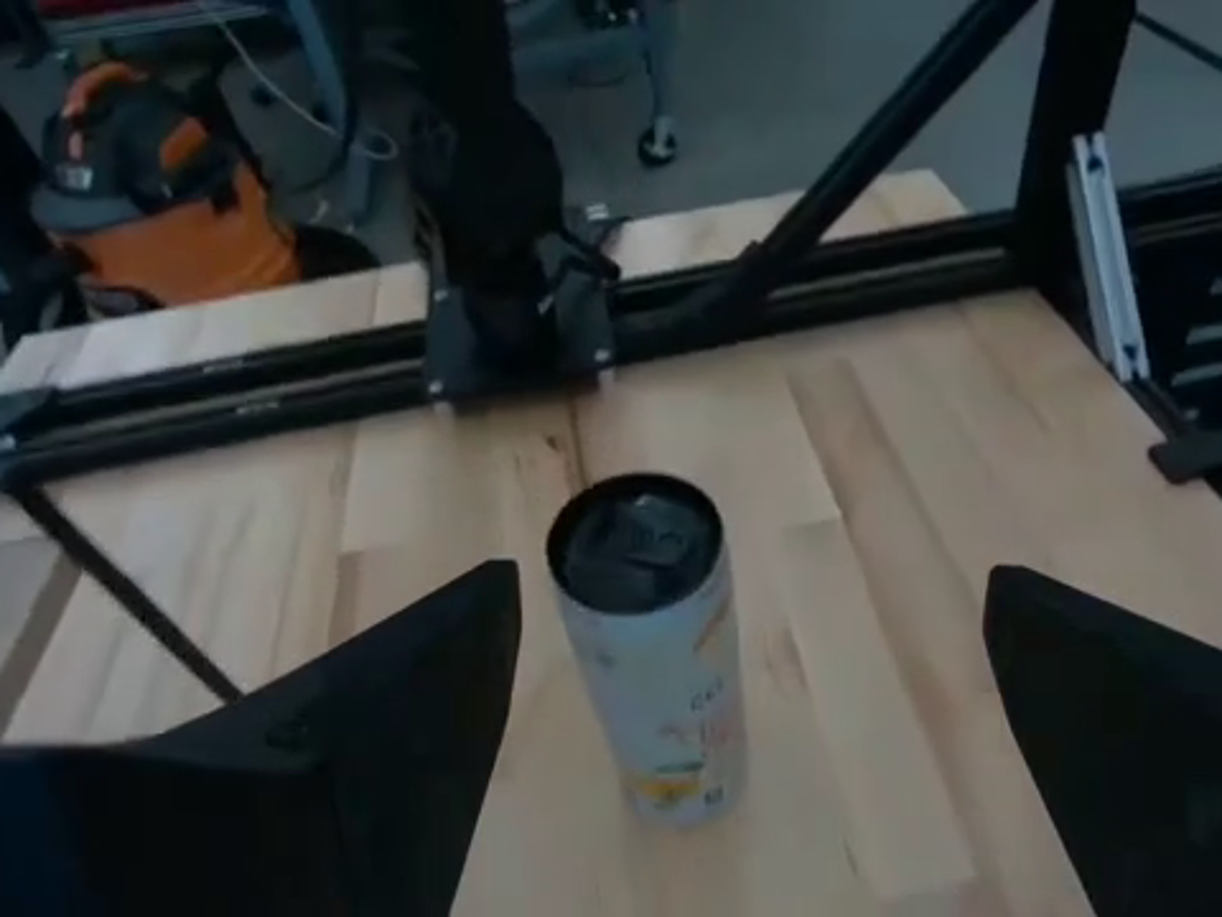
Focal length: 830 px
I need the width of the can. Report lengths in inches. Just the number.
2.0
how far away is the counter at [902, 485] from the camera in this shot
Report lengths in inches. Just the number.
18.1
